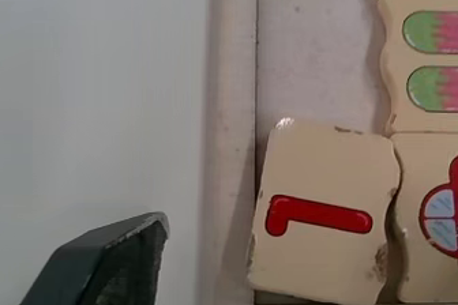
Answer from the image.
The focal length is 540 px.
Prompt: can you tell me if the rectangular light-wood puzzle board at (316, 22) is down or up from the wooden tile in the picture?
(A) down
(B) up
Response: B

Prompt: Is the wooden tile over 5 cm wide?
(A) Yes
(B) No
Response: B

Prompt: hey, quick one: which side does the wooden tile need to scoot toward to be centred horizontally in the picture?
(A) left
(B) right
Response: A

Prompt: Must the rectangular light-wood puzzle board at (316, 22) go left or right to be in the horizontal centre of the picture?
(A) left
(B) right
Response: A

